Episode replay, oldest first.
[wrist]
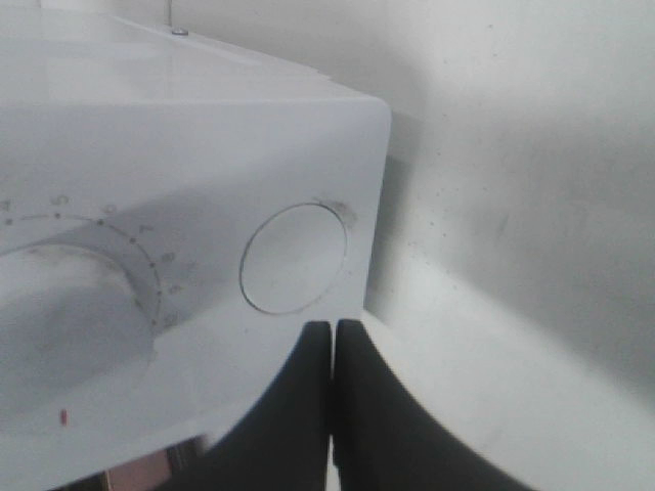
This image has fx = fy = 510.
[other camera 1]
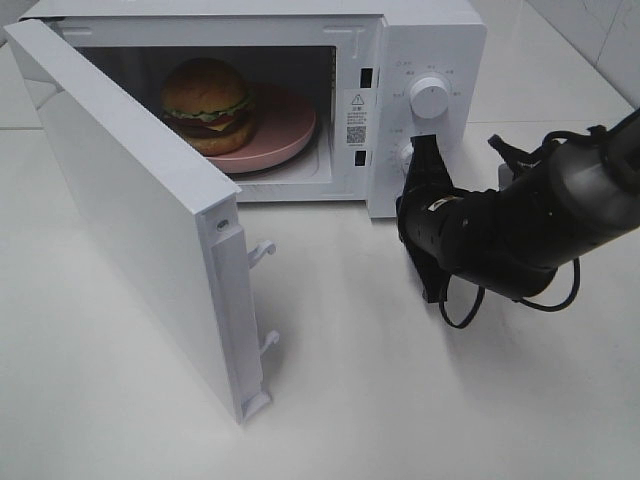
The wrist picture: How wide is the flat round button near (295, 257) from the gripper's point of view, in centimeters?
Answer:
3.5 cm
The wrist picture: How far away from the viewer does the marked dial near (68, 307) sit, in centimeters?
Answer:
9.7 cm
